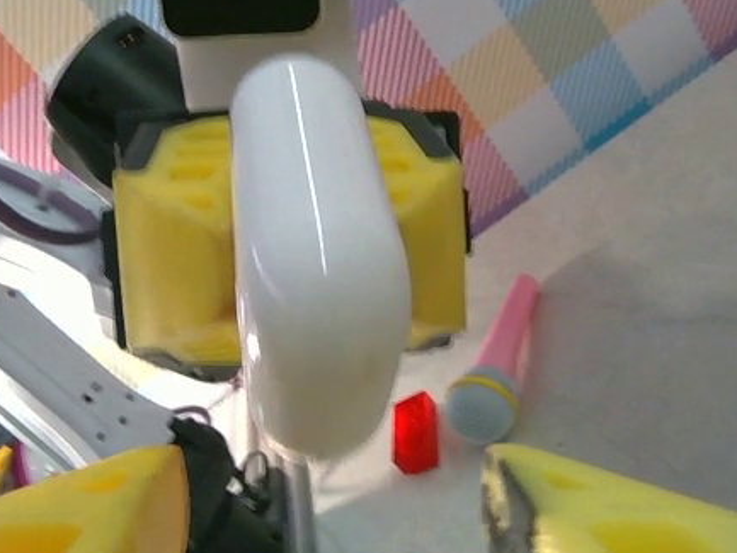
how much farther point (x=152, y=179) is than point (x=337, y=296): 1.5 inches
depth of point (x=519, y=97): 30.1 inches
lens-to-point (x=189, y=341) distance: 4.3 inches
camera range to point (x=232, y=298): 3.9 inches
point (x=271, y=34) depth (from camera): 6.6 inches
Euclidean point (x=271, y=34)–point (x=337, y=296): 4.5 inches
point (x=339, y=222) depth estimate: 3.1 inches
